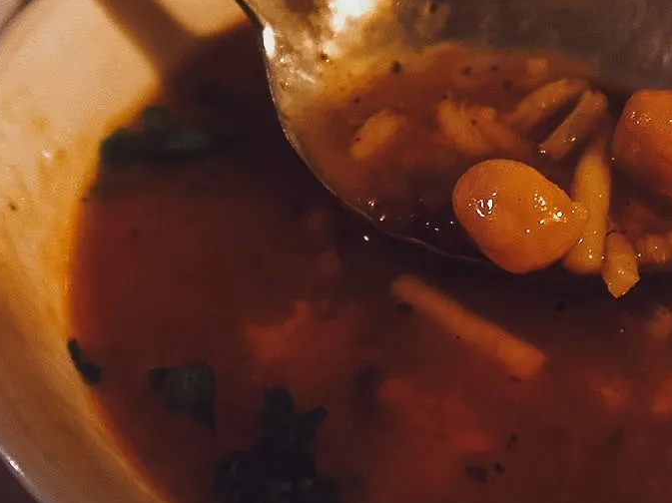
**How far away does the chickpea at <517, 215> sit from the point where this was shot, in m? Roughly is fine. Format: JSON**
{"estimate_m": 0.15}

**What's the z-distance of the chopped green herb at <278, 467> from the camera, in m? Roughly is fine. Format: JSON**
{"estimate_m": 0.15}

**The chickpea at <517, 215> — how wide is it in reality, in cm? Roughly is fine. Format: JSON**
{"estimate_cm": 1}

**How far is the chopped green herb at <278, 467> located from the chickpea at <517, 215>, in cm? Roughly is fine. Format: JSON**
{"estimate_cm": 3}

